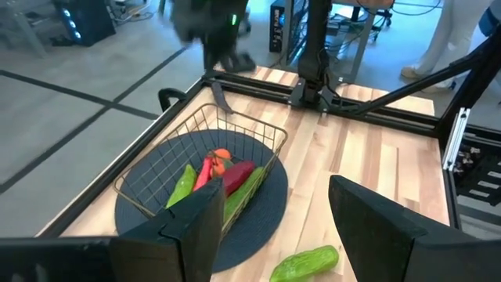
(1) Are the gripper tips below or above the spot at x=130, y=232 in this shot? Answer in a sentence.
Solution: In the shot, the gripper tips are above the spot at x=130, y=232.
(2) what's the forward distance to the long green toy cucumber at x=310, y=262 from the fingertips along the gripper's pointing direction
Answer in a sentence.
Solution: For the fingertips to be even with the long green toy cucumber at x=310, y=262, the arm must advance 9.3 in.
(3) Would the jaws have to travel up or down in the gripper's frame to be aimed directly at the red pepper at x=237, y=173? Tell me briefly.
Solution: Move the gripper down.
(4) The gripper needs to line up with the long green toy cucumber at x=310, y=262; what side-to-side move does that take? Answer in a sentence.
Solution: In the left-right direction, the long green toy cucumber at x=310, y=262 is displaced from the claw by 3.4 in right.
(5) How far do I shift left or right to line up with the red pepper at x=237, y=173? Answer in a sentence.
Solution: Taken left-right from the claw, the red pepper at x=237, y=173 is located 1.8 in left.
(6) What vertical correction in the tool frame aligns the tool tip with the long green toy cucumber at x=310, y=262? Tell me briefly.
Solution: It's 11.0 in down in the gripper's frame.
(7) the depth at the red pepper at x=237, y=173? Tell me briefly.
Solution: The depth of the red pepper at x=237, y=173 is 21.4 in.
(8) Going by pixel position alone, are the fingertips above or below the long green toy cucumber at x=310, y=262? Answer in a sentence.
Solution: The fingertips appear above the long green toy cucumber at x=310, y=262 in the photo.
